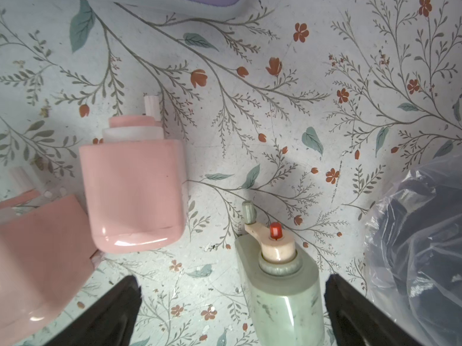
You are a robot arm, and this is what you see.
Input: You're trying to reach the red knob. Move left or right?
[A] right [B] left
Output: A
Input: Robot, how far forward along the approach axis is the red knob from your fingertips?
[A] 2.8 cm [B] 0.8 cm [C] 1.5 cm [D] 5.3 cm
Output: D
